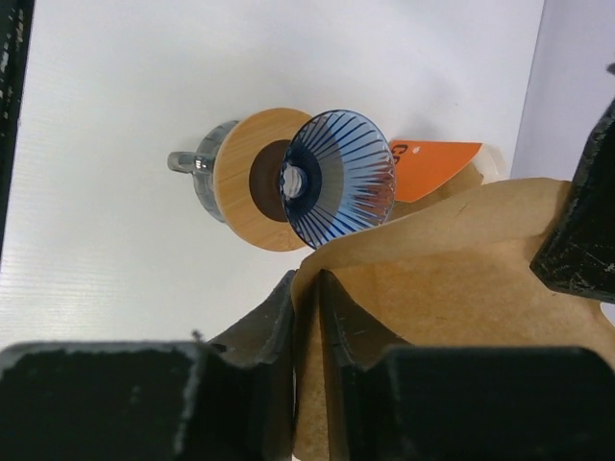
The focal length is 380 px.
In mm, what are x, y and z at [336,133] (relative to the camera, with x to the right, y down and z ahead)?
(17, -69, 263)

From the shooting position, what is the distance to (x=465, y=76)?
0.576 metres

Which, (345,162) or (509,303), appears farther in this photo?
(345,162)

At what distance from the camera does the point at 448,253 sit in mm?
150

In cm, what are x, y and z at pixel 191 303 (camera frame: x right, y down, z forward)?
(-12.8, 7.6, 39.9)

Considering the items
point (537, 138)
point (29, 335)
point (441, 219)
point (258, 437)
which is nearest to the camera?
point (258, 437)

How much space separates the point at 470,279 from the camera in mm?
147

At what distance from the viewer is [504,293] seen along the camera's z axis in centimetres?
14.4

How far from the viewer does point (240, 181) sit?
0.296m

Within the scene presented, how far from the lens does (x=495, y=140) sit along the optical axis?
2.101 feet

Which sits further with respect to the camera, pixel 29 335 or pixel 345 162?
pixel 29 335

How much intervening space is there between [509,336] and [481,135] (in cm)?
55.7

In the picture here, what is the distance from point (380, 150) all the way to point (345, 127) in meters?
0.030

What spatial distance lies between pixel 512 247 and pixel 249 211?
0.676 feet

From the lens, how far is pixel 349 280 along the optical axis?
14.5cm

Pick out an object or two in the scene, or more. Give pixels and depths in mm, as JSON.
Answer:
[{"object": "filter", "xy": [452, 318], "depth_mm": 147}, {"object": "small handle", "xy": [181, 161], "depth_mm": 312}]

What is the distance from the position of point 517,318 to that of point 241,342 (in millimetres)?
114

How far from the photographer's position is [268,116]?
0.988ft
